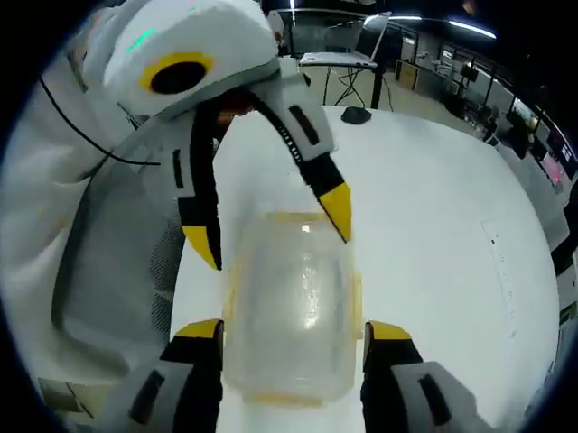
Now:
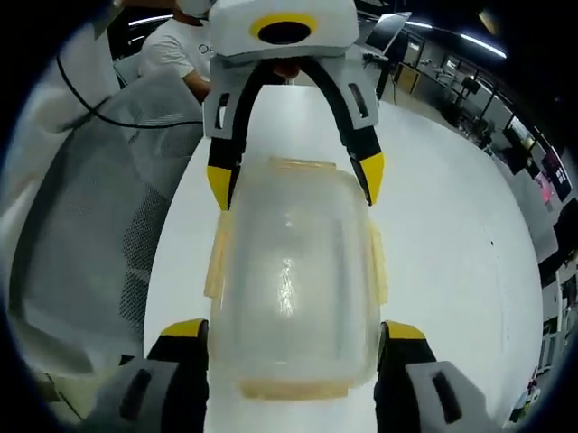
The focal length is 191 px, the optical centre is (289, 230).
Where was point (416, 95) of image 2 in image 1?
[419, 90]
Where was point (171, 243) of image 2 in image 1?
[190, 268]
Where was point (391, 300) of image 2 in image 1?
[379, 308]
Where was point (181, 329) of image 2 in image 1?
[197, 330]
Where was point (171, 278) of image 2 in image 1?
[192, 296]
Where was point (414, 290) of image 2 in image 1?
[404, 298]
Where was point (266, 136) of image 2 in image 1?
[266, 165]
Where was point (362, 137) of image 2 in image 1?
moved
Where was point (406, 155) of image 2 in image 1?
[400, 164]
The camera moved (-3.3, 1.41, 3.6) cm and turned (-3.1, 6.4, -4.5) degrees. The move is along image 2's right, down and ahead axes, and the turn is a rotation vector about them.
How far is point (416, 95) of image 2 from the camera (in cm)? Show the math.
Match in image 1: (419, 90)
Lens distortion: too large to triangulate
Depth ≈ 287.6 cm
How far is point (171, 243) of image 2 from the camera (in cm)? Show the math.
Match in image 1: (190, 268)
Lens distortion: too large to triangulate
Depth ≈ 19.2 cm
